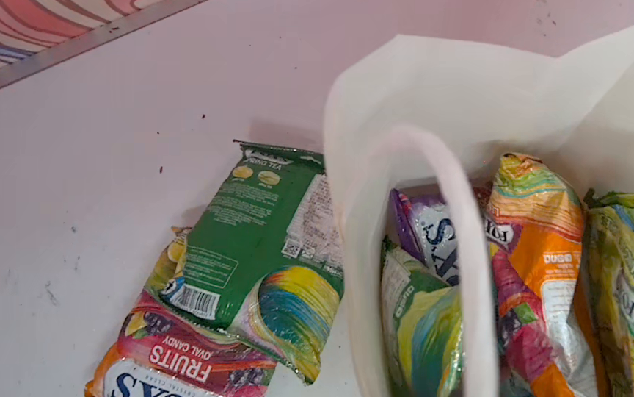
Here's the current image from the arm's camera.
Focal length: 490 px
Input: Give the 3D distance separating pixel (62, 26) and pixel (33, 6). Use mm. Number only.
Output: 31
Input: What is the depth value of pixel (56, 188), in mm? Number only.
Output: 537
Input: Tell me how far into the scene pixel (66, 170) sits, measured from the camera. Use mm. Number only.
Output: 538
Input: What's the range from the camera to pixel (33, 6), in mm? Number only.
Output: 559
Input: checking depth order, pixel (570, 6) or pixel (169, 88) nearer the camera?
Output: pixel (570, 6)
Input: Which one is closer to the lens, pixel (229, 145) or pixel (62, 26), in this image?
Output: pixel (229, 145)
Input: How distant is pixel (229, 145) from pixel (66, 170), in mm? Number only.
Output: 148
